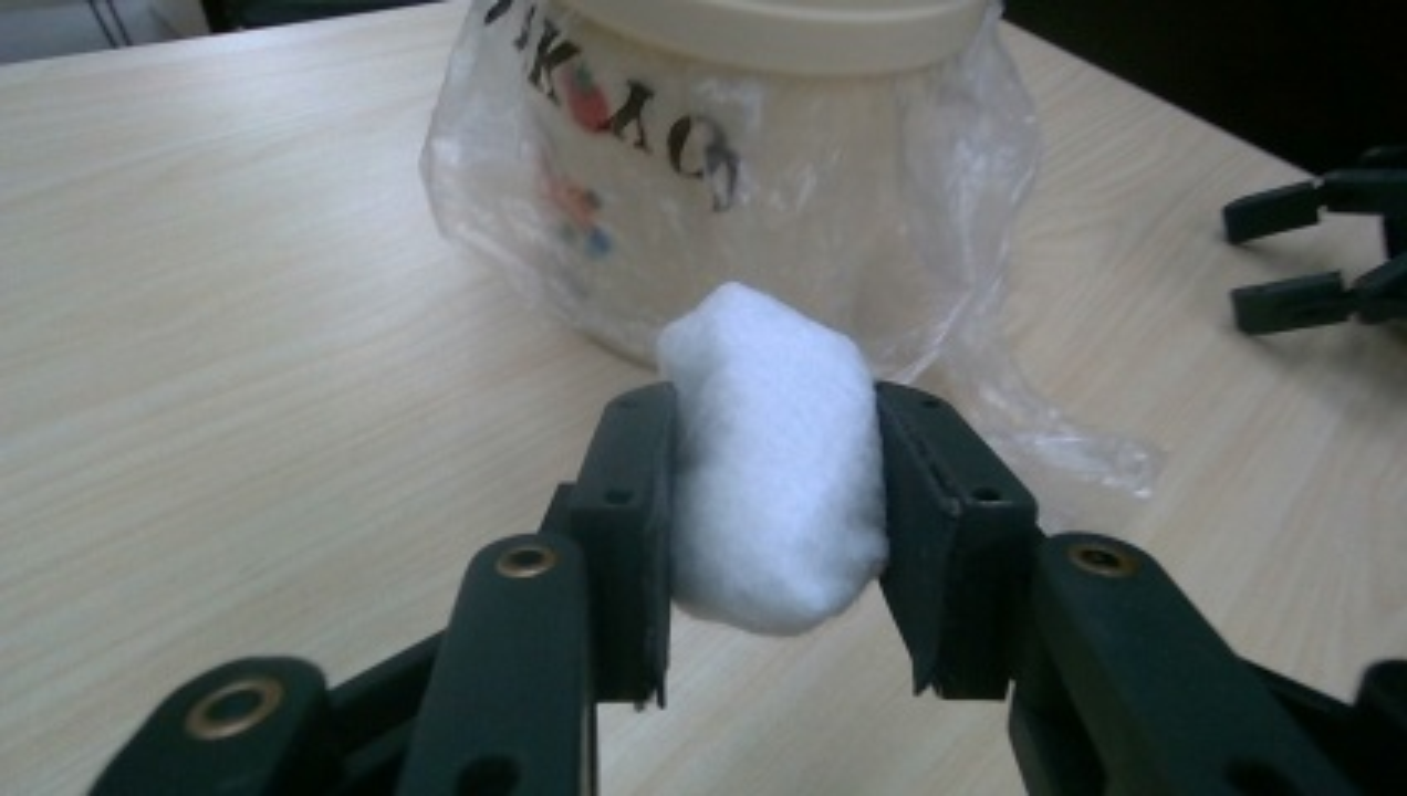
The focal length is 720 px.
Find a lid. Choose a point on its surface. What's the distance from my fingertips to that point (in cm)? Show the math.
Where the fingertips would meet: at (765, 446), depth ≈ 11.4 cm
Lid: at (798, 38), depth ≈ 16.4 cm
Ahead = object depth - fingertip depth = 16.4 - 11.4 = 5.0 cm
Right of the fingertips ≈ 1.2 cm
Down from the fingertips ≈ -9.0 cm
Straight-line distance = √(ahead² + right² + down²) = √(5.0² + 1.2² + (-9.0)²) = 10.4 cm
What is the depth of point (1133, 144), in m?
0.454
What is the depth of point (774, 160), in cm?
18.4
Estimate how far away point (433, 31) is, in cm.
40.1
